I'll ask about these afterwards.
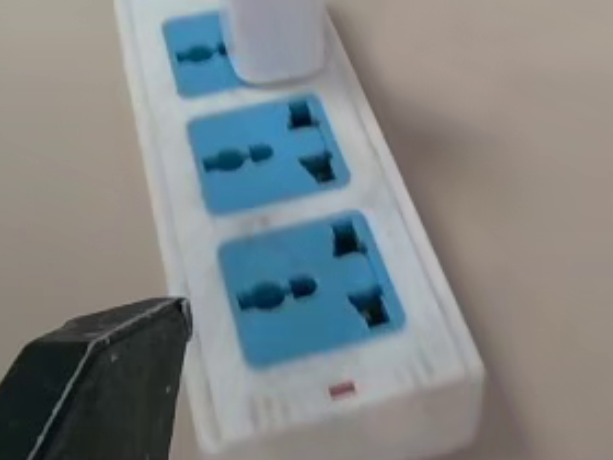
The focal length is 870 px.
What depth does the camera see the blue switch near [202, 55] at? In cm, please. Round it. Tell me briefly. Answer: It's about 24 cm away.
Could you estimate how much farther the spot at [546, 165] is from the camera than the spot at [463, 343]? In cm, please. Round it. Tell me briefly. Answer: Estimated 7 cm.
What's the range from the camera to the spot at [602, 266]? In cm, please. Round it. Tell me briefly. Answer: Depth: 22 cm.
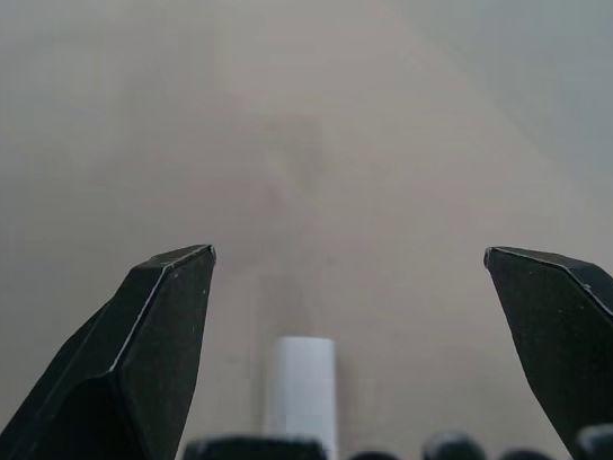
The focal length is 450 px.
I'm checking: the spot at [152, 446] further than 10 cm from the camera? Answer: no
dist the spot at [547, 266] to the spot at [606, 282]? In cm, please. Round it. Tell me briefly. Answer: approx 1 cm
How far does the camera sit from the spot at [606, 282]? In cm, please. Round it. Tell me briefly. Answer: The depth is 7 cm.
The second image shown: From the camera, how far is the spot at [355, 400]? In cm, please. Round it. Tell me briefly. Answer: Somewhere near 16 cm.
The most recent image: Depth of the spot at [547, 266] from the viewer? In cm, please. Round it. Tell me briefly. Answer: Approximately 8 cm.
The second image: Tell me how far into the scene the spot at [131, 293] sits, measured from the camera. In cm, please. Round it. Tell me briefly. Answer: The spot at [131, 293] sits about 7 cm away.
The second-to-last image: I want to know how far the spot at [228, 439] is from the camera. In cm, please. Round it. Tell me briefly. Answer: The camera is 16 cm from the spot at [228, 439].
